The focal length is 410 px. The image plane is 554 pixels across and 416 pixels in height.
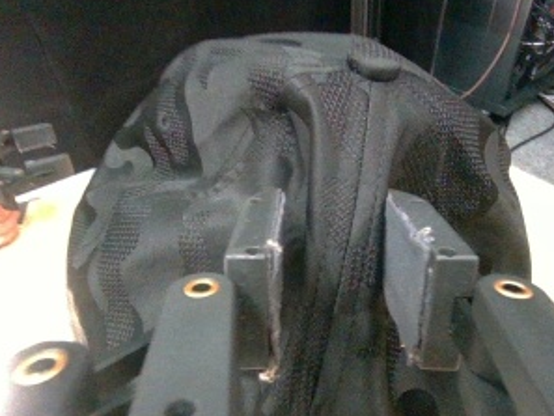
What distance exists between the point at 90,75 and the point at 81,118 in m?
0.129

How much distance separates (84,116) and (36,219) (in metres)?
0.806

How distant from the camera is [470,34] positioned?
152.4 centimetres

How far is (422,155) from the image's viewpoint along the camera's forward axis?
12.1cm

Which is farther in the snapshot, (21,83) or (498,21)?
(498,21)

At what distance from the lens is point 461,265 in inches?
2.88

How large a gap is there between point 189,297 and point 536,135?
185.2 cm

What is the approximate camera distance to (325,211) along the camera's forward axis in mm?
102

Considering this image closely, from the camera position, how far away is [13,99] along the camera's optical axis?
1075 millimetres

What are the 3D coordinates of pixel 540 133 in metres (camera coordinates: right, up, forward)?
(1.052, 0.298, 1.570)

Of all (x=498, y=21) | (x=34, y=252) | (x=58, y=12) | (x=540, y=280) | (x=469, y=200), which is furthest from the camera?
(x=498, y=21)

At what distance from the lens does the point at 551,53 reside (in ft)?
5.252

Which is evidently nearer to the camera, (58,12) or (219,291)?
(219,291)

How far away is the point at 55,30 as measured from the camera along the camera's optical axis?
1.047m

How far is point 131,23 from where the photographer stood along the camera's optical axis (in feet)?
3.753

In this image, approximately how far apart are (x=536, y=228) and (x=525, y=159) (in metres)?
1.231

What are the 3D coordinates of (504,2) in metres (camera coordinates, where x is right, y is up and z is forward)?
(0.795, 0.717, 1.373)

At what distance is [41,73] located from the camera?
1.080 m

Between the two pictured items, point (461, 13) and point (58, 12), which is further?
point (461, 13)

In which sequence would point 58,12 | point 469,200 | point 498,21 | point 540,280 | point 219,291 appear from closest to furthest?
point 219,291 < point 469,200 < point 540,280 < point 58,12 < point 498,21

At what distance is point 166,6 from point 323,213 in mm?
1265

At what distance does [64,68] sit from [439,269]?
1253 mm

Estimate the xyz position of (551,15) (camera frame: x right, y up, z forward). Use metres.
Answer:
(1.027, 0.719, 1.464)
